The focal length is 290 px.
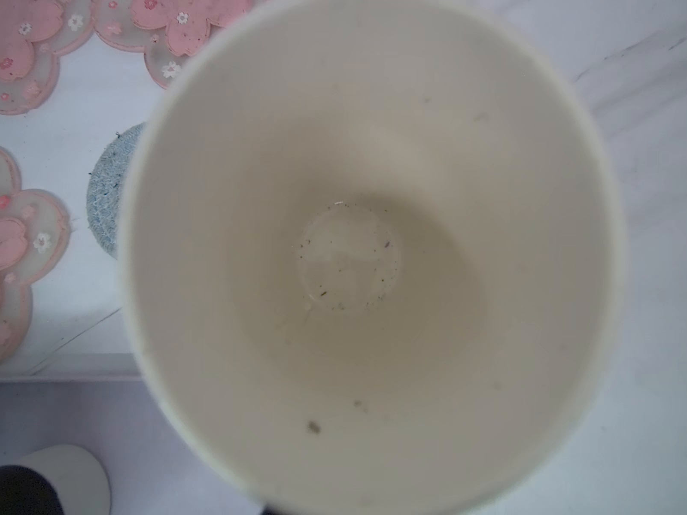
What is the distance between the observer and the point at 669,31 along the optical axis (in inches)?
8.01

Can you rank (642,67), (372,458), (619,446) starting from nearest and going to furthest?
(372,458) < (619,446) < (642,67)

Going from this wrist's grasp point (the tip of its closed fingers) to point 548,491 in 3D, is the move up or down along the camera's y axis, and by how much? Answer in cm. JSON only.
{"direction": "down", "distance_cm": 8.6}

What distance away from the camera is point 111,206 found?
0.209 m

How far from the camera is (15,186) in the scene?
21.9 cm

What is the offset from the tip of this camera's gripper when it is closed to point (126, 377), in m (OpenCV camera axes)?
(-0.137, 0.025, 0.090)

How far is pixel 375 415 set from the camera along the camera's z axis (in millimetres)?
81

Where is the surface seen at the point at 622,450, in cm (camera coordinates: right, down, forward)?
(16.9, 10.9, 17.9)

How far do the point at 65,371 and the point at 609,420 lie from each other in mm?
356

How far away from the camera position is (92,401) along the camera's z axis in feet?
0.643

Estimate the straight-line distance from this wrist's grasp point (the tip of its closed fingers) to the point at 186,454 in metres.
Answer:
0.154

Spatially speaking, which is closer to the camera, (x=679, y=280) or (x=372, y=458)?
(x=372, y=458)

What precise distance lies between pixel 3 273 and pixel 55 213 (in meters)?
0.052

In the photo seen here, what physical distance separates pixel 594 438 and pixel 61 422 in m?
0.340

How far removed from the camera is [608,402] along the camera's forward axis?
0.182 metres

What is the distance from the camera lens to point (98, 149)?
0.718 feet

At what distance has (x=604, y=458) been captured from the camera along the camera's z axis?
17.9 cm

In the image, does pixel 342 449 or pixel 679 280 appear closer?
pixel 342 449

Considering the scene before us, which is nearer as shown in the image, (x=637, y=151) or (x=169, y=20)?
(x=637, y=151)

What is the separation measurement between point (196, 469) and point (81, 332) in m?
0.119

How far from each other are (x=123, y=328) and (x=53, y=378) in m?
0.046

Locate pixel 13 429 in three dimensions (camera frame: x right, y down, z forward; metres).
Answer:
(-0.218, 0.106, 0.197)

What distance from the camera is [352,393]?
0.091 meters

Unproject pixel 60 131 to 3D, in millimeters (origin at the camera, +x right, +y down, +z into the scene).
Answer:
(-221, -92, 222)

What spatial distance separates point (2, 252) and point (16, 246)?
11mm

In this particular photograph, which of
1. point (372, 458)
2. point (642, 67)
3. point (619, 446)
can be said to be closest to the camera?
point (372, 458)

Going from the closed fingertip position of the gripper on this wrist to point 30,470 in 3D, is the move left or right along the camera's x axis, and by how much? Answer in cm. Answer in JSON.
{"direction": "left", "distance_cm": 17.0}
